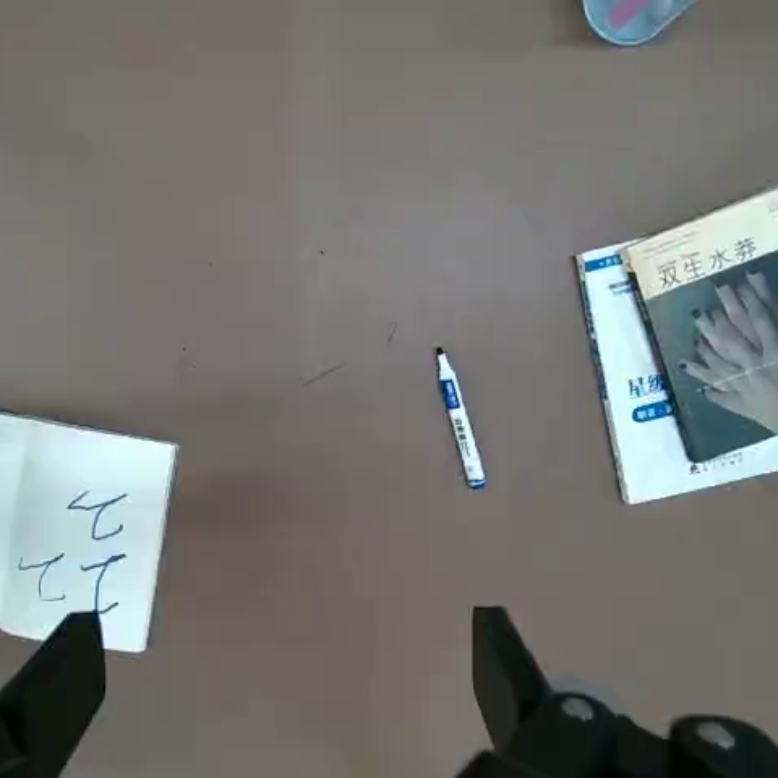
How far off are the gripper fingertips from the marker near (446, 376)? Give it in centimetres. No need to be exact.
=> Measured from the fingertips, the marker near (446, 376) is 44 cm away.
